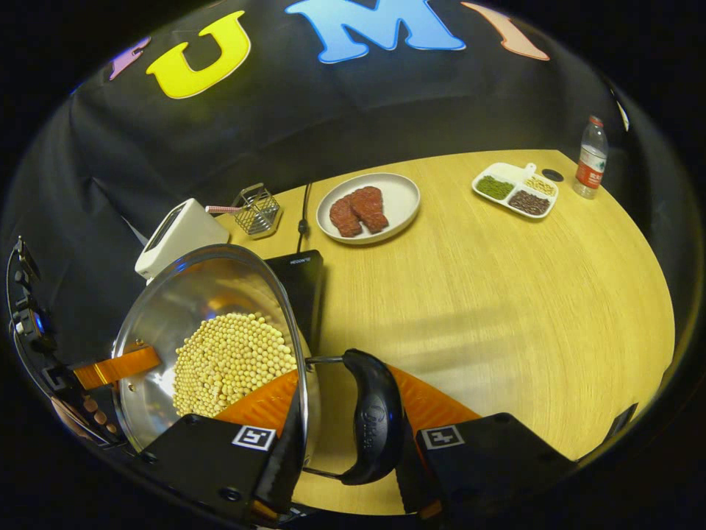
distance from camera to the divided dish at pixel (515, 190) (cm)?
~35.6 cm
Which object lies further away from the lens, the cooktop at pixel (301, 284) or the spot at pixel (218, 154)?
the spot at pixel (218, 154)
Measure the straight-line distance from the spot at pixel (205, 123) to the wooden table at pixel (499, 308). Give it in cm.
~79.1 cm
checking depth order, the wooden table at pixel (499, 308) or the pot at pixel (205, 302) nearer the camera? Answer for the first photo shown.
the pot
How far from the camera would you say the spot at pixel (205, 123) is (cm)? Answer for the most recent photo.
~43.3 cm
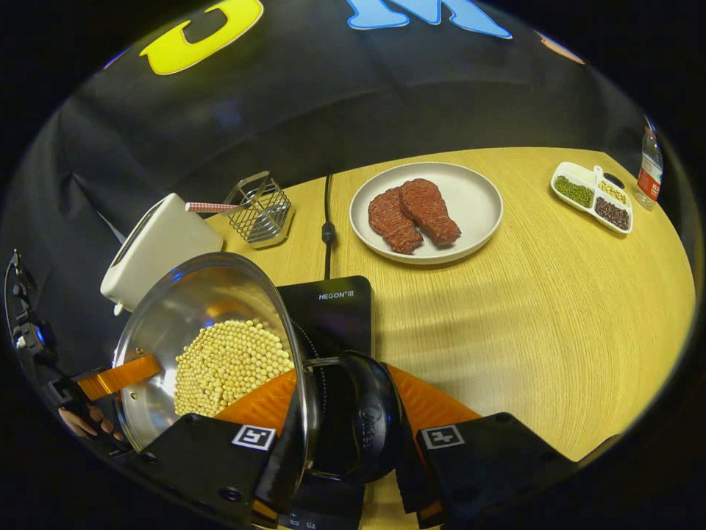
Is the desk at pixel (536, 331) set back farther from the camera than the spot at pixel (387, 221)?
no
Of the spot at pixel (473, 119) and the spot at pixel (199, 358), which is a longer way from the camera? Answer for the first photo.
the spot at pixel (473, 119)
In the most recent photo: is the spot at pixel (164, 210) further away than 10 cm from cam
yes
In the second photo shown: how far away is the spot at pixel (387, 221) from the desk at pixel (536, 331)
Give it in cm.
~22.9 cm
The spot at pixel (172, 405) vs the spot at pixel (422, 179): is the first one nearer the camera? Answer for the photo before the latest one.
yes
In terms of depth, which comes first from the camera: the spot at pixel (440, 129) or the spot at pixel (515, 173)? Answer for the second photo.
the spot at pixel (515, 173)
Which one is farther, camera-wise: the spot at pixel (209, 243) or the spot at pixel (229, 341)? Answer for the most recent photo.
the spot at pixel (209, 243)
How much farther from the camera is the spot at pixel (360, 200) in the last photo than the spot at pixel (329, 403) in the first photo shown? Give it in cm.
8.7 cm
